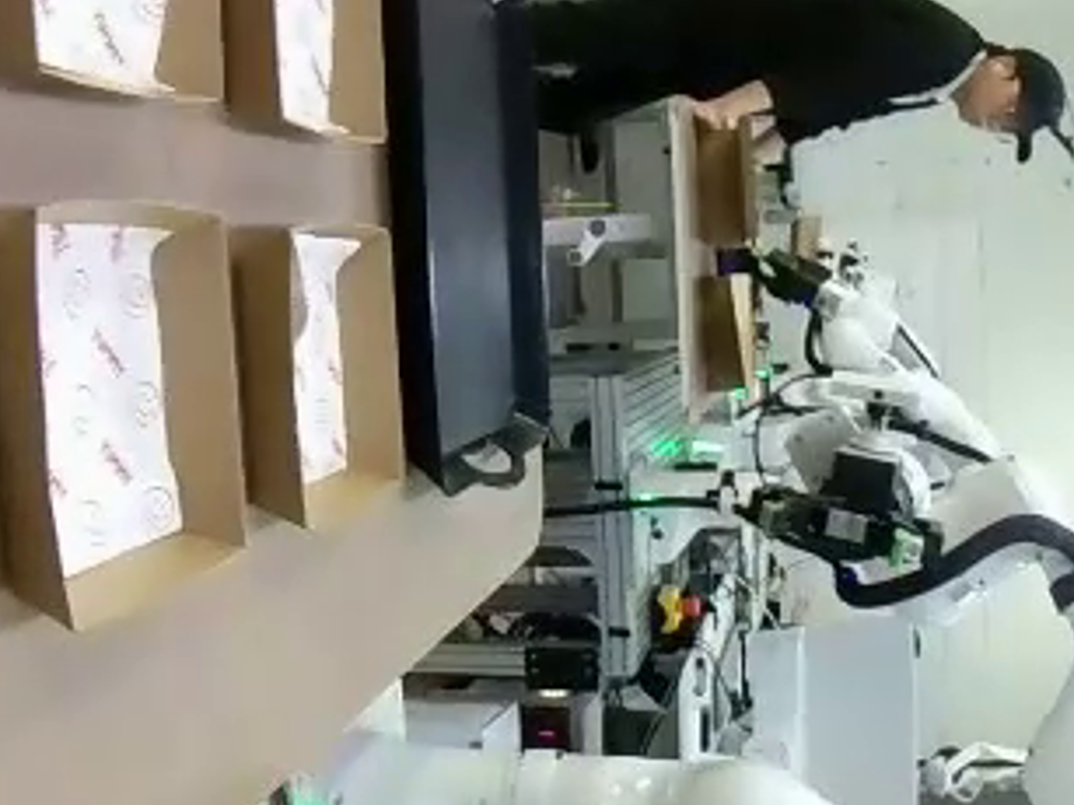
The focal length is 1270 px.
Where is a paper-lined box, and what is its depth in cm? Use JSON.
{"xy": [103, 292], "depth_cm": 47.7}
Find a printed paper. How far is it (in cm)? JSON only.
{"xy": [113, 477], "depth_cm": 48.5}
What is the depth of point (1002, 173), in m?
4.248
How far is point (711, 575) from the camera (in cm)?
290.1
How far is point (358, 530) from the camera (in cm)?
74.5
